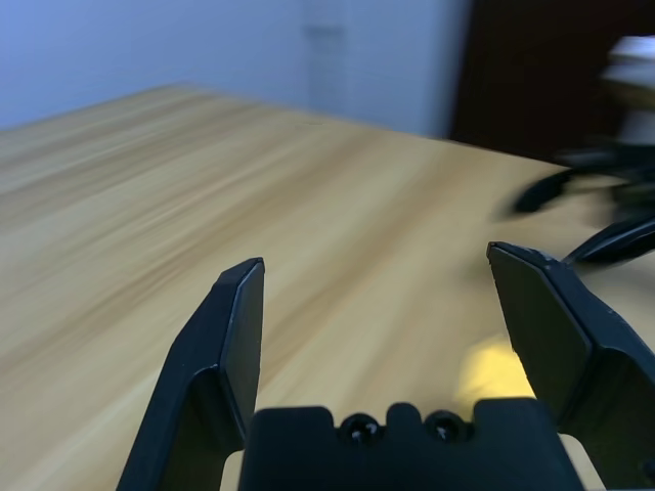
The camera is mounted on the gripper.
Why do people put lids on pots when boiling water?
A lid traps heat, so the water boils sooner and uses less energy.
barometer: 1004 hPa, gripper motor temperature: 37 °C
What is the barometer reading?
1004 hPa
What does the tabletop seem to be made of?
It looks like light wood or a wood-effect laminate.
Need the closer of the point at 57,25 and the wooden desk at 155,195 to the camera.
wooden desk at 155,195
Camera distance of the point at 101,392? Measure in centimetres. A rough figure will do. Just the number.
32
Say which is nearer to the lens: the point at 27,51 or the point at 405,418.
point at 405,418
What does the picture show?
A close view from behind two black gripper fingers over a pale wood-grain surface, with a blurry yellow patch and dark objects to the right.
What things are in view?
A black gripper, a wood-grain tabletop, a yellow patch, some blurry dark objects on the right and a pale wall.
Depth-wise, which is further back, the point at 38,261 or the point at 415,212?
point at 415,212
